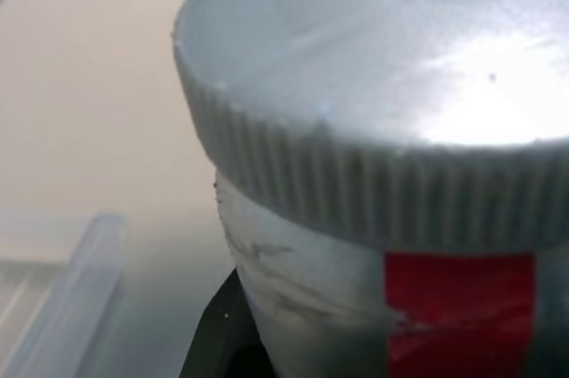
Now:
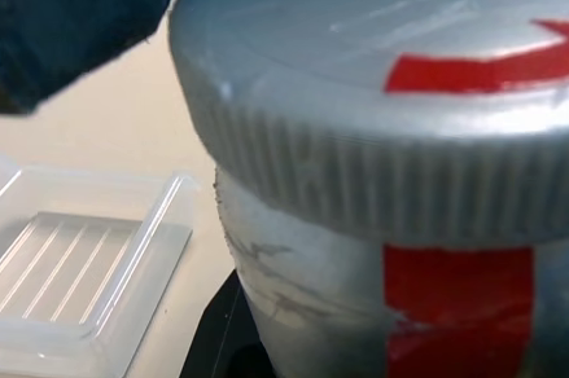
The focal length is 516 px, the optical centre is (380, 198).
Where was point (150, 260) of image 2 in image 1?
[76, 307]
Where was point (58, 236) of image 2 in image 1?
out of view
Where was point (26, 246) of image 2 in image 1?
out of view
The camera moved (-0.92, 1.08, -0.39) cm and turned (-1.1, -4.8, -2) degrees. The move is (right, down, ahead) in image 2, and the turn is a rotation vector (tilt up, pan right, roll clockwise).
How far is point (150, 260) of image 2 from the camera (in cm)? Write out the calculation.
Match in image 1: (76, 307)
Lens distortion: small
Without the rotation = (76, 307) rotated by (1.1, 4.8, 2) degrees = (129, 283)
Shift in y = 283 − 260 = 23 px
Pixels from centre = 283 − 198 = 85 px
Depth = (focal length × move down − pixels from centre × move ahead) / shift = (516 × 1.08 − 85 × (-0.39)) / 23 = (557.28 − (-33.15)) / 23 = 590.43 / 23 = 25.7 cm
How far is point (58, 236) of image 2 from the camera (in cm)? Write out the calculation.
Match in image 1: out of view, so can't triangulate
Estimated depth ≈ 25.4 cm
